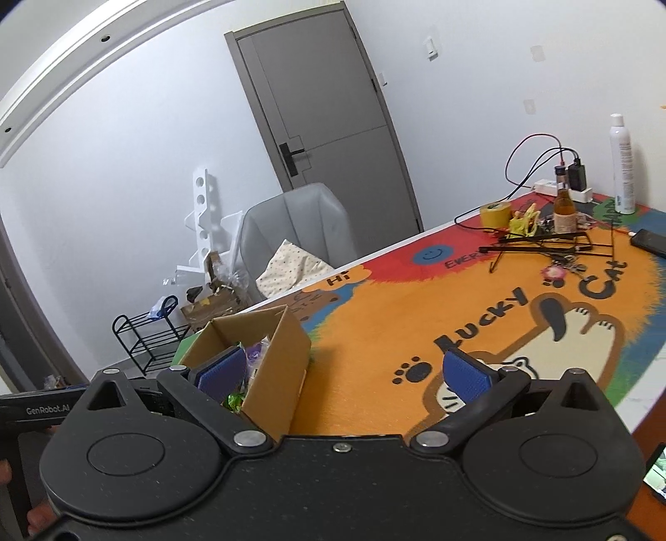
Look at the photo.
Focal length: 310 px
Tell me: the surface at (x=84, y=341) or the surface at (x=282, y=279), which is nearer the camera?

surface at (x=282, y=279)

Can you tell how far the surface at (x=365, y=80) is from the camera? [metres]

1.87

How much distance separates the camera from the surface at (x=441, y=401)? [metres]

0.33

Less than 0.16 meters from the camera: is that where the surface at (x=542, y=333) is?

Nope

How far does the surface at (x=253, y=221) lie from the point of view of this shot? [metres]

1.27

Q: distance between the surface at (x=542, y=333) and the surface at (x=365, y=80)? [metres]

2.10

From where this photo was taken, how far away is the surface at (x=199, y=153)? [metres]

1.83

